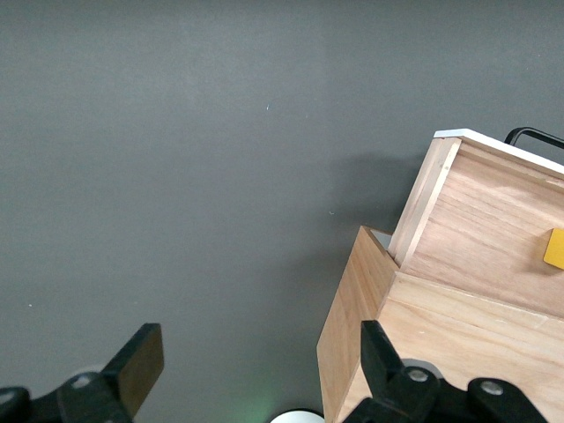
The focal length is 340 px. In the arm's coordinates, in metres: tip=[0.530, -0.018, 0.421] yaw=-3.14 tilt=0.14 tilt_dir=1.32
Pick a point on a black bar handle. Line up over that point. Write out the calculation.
Black bar handle: at (530, 131)
Going straight down, the gripper lands at: (287, 195)
Error right in the picture ≈ 0.306 m
Error up in the picture ≈ 0.100 m
Picture right, in the arm's axes = (cos(yaw), sin(yaw)) = (cos(-3.14), sin(-3.14)) = (-1.000, -0.002)
Picture up, in the arm's axes = (-sin(yaw), cos(yaw)) = (0.002, -1.000)
Move = error right · picture right + error up · picture up = 0.306 · (-1.000, -0.002) + 0.100 · (0.002, -1.000) = (-0.306, -0.101) m
Target = tip + move = (0.530, -0.018) + (-0.306, -0.101) = (0.224, -0.119) m
Distance to move = √((-0.306)² + (-0.101)²) = 0.322 m
Lined up before moving (within 0.02 m)? 0.322 ≥ 0.02, so no
